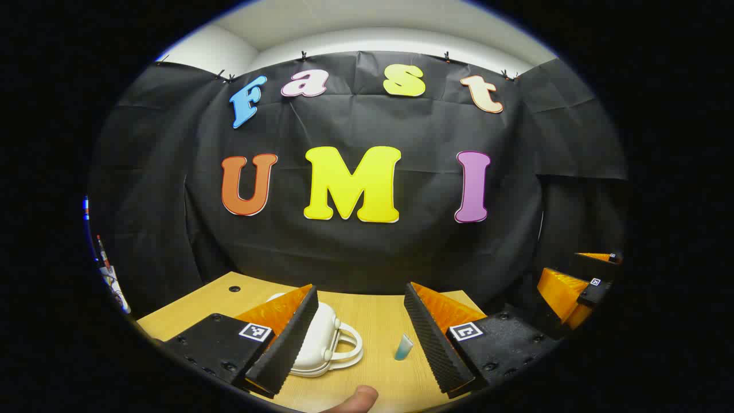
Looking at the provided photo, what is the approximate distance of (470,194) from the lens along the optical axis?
637 mm

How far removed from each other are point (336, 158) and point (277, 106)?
43.6 cm

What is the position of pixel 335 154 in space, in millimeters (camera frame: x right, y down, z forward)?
(-111, -238, 647)

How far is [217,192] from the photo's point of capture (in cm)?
64.6

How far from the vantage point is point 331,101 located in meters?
0.624

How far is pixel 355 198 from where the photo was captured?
65.2cm

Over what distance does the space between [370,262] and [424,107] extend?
0.748 meters

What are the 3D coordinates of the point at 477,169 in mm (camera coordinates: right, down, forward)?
(450, -186, 625)

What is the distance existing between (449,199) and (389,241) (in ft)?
0.954

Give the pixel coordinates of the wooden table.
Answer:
(373,321)

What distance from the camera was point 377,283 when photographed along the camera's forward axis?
0.680 m

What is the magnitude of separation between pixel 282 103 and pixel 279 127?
0.148 m

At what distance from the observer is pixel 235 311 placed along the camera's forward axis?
1.340 feet

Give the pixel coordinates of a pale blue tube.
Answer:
(403, 347)

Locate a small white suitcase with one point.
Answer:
(321, 338)

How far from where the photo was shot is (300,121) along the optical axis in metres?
0.639

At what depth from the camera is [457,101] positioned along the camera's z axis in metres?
0.602
